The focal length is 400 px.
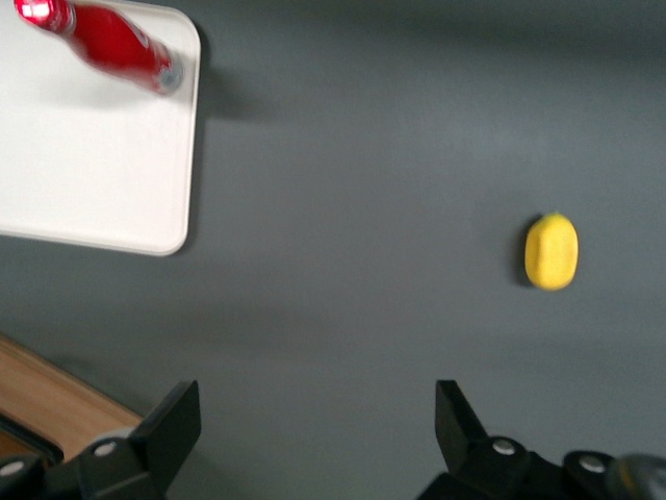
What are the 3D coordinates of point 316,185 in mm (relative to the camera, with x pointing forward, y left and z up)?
(463, 24, 74)

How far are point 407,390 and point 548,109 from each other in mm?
374

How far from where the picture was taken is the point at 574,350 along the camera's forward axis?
50.5 cm

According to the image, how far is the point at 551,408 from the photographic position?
20.49 inches

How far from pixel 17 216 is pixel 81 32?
0.283 metres

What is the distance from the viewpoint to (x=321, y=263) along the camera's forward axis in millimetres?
479

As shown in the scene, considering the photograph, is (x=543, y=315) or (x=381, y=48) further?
(x=543, y=315)

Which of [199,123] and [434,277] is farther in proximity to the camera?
[434,277]

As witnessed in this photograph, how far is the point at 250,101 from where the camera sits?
1.459 feet

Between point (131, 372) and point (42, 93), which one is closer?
point (42, 93)

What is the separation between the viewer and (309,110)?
44.7cm

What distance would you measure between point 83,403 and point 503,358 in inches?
20.34

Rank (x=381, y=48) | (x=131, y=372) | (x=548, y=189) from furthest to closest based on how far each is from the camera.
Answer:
(x=131, y=372) → (x=548, y=189) → (x=381, y=48)

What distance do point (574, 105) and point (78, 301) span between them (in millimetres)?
627

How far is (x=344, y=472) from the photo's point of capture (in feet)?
1.750

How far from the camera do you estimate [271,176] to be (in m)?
0.460

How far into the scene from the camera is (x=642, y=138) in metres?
0.457

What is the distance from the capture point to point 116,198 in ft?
1.513

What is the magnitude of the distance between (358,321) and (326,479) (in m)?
0.228

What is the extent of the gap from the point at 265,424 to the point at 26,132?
44.7 cm

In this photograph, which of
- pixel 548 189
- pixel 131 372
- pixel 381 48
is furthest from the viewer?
pixel 131 372

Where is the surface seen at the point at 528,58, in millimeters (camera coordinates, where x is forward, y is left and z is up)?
(439, -210, 212)

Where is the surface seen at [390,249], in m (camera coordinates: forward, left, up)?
(0.477, -0.063, 0.001)
